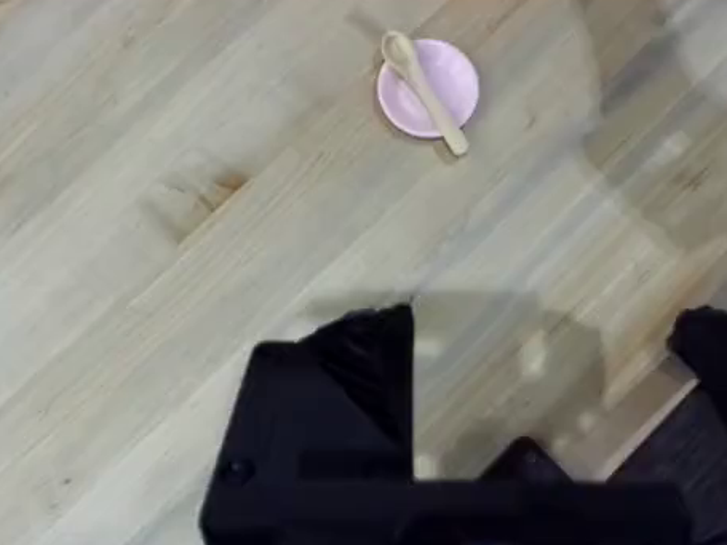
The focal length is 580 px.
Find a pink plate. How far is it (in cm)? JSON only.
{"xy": [449, 71], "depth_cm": 45.9}
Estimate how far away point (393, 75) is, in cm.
45.5
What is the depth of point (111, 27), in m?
0.46
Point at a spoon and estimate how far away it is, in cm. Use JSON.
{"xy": [397, 45], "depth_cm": 45.6}
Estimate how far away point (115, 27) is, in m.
0.46
